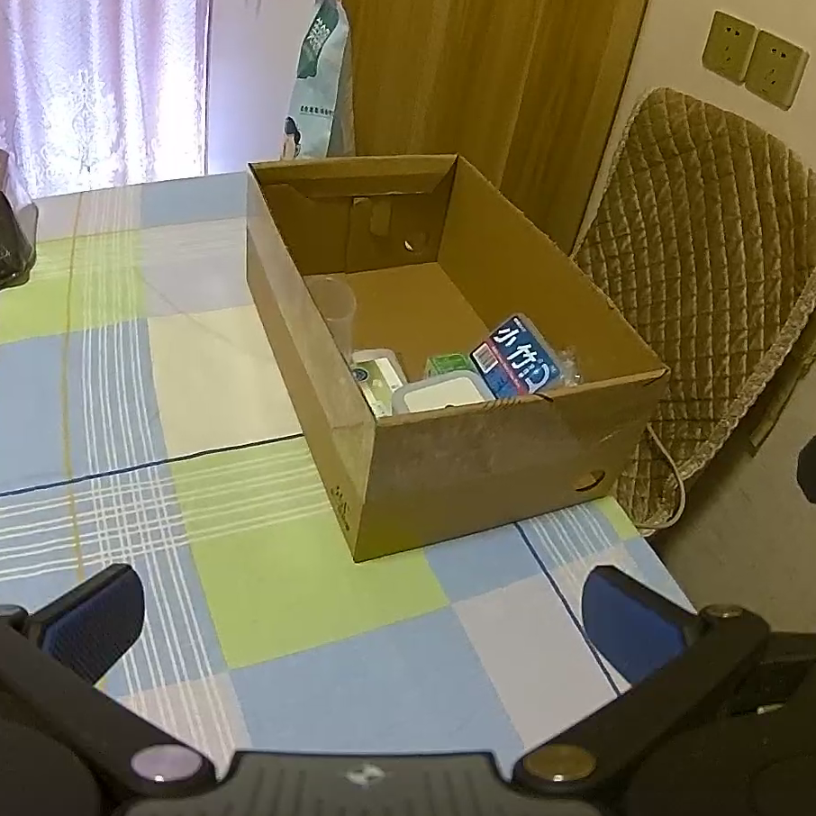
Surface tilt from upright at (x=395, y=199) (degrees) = 1 degree
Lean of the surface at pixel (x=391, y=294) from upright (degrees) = 88 degrees
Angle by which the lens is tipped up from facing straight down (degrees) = 47 degrees
